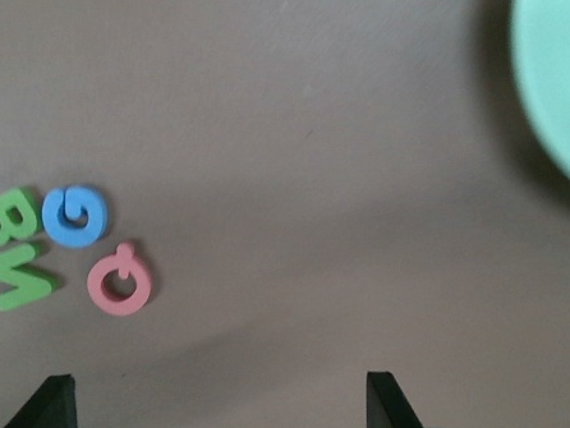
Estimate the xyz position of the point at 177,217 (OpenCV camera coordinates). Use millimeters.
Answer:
(-56, 2, 254)

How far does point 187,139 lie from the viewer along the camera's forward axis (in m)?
0.25

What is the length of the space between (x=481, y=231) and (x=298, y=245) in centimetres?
9.7

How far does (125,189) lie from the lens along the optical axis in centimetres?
24.9

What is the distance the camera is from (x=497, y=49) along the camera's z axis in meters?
0.25

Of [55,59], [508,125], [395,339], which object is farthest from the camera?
[395,339]

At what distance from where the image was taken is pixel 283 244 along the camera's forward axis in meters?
0.26

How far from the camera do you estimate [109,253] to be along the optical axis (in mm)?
256

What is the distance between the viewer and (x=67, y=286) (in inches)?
10.15

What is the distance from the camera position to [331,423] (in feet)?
0.93

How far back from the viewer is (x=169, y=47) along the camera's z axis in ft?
0.78

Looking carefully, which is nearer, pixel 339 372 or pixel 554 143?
pixel 554 143

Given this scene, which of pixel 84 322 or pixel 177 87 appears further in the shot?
pixel 84 322

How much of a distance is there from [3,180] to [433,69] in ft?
0.74

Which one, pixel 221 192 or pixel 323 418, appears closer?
pixel 221 192

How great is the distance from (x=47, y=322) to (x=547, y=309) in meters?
0.27

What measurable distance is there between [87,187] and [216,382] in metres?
0.13

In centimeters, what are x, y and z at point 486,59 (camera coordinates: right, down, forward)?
(9.9, -7.7, 24.9)

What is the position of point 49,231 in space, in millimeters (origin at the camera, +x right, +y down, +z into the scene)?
(-120, 9, 243)

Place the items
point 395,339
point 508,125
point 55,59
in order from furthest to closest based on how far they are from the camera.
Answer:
point 395,339 → point 508,125 → point 55,59

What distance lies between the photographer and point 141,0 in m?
0.23

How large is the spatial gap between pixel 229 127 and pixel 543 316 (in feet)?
0.65

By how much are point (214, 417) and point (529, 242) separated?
0.646ft
